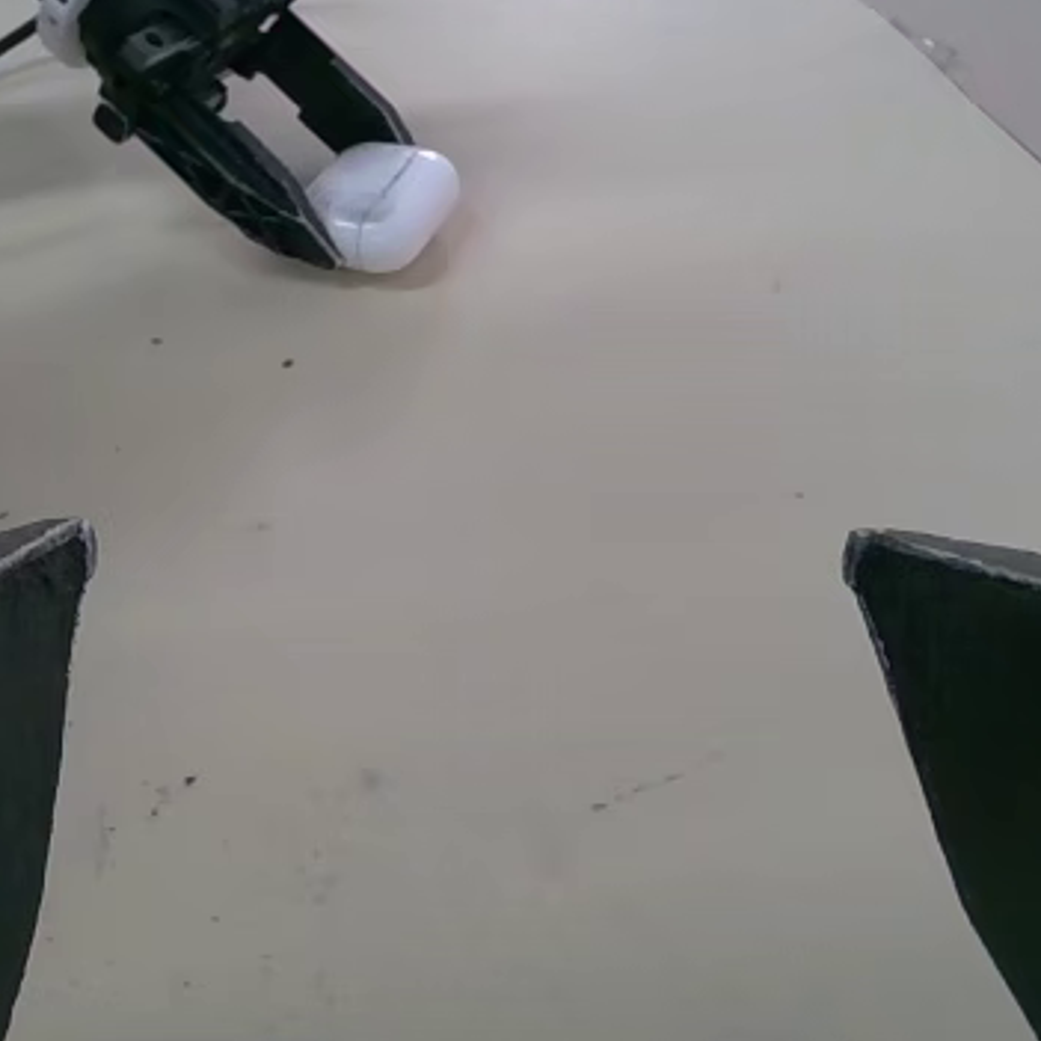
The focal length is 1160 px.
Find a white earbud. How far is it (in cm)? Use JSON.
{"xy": [384, 200], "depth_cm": 34.4}
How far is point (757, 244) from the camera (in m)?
0.354
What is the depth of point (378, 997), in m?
0.208
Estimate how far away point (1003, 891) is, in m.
0.082
